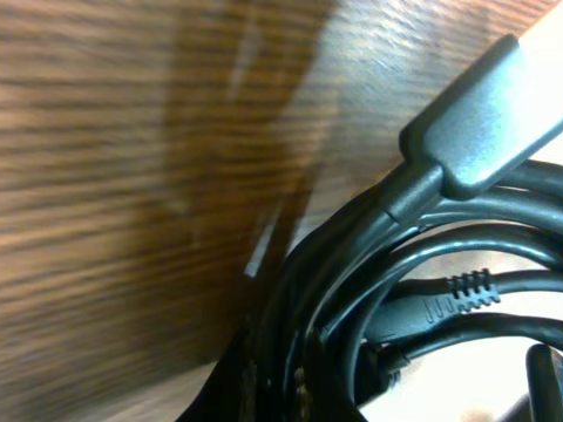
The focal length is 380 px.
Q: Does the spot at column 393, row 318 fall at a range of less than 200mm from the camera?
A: yes
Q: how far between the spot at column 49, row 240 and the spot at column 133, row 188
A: roughly 15mm
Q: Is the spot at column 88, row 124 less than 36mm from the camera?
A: no
